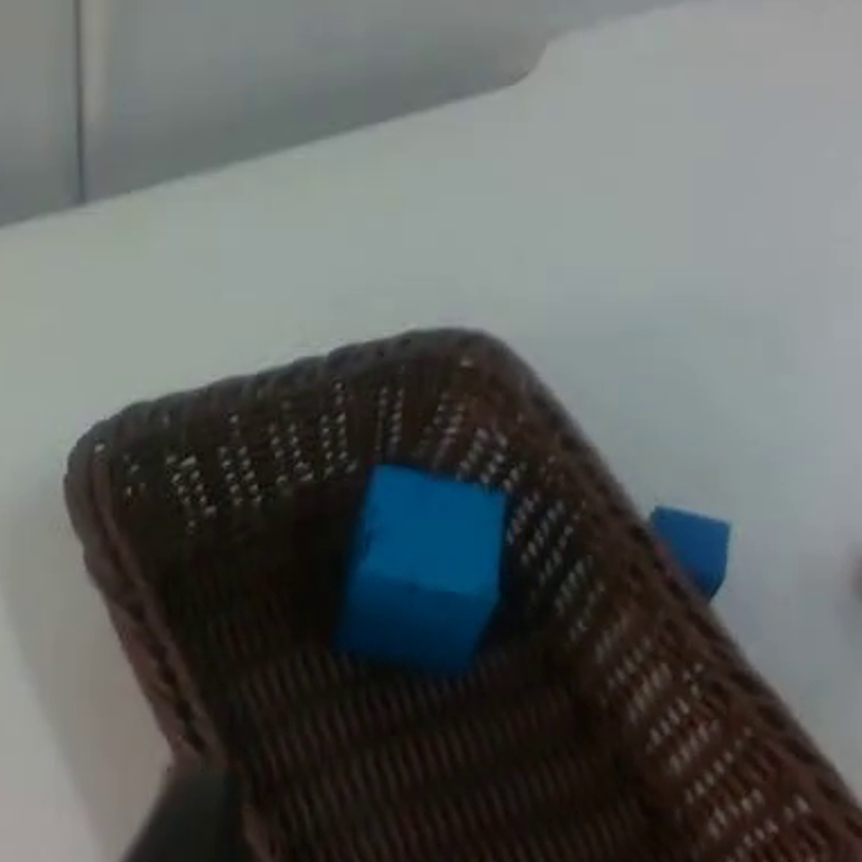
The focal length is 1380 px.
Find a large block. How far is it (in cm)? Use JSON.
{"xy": [423, 565], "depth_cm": 48.0}
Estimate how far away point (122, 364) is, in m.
0.626
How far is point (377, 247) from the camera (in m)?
0.691
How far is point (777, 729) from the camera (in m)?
0.450
